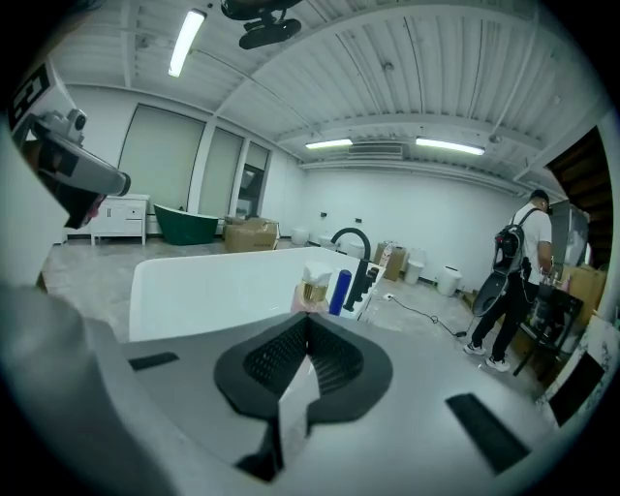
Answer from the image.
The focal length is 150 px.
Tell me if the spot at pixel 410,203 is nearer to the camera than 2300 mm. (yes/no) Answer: No.
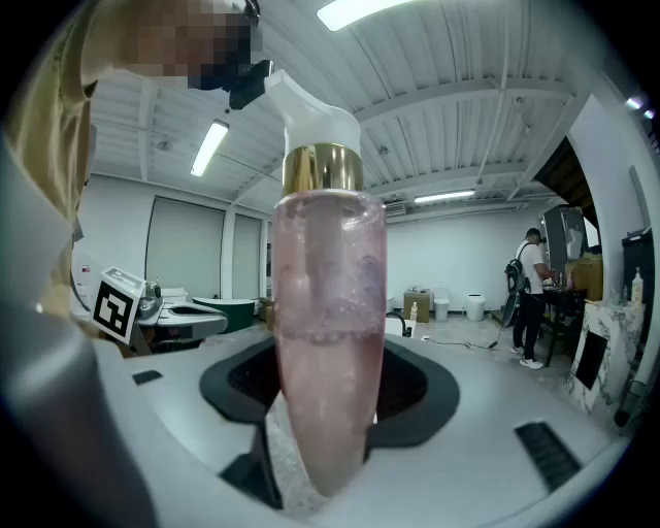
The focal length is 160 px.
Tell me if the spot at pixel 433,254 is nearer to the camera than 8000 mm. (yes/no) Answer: Yes.
